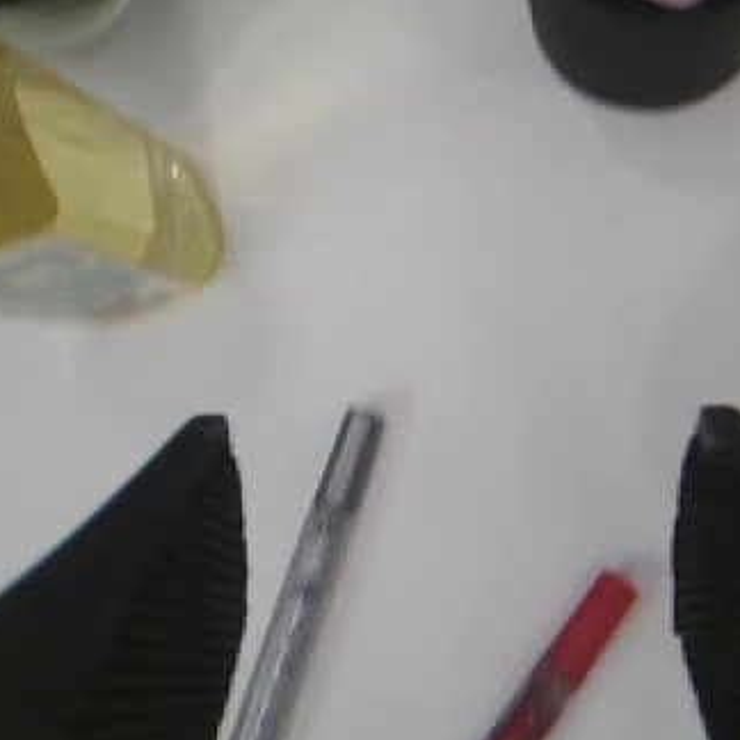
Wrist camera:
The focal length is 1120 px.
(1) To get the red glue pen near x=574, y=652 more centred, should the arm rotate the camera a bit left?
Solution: no
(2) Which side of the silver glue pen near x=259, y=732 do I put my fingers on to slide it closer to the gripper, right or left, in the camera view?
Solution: left
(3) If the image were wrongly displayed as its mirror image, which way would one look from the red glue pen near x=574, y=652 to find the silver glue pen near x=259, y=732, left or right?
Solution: right
